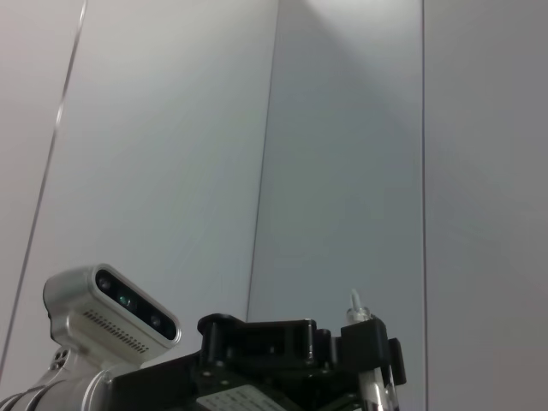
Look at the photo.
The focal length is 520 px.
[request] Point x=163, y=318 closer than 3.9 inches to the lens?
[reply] no
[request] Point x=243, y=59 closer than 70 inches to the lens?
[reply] yes
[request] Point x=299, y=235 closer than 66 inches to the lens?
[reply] yes
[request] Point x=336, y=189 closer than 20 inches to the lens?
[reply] no
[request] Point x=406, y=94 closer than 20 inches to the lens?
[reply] no
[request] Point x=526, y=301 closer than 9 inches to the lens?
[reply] no
